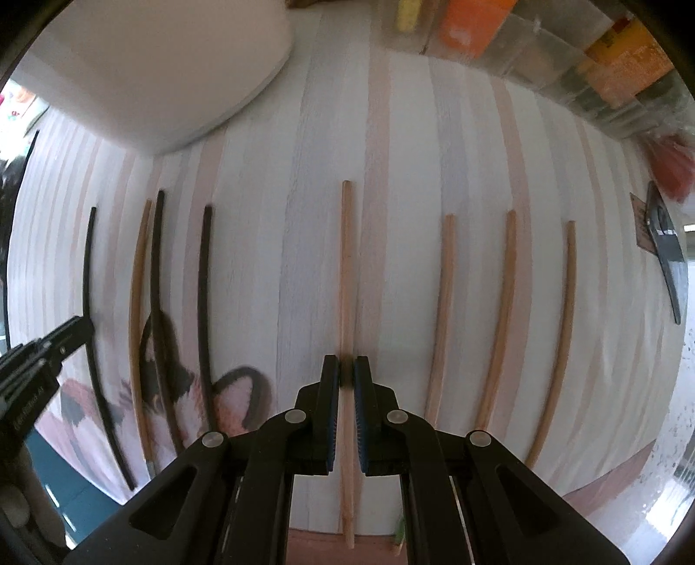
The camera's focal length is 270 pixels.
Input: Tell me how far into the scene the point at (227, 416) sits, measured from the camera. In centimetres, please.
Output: 14.4 centimetres
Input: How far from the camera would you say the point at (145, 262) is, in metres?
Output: 0.141 metres
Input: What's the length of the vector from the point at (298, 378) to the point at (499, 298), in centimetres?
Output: 12.2 centimetres
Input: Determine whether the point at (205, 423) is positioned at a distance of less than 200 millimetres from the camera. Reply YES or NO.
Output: YES
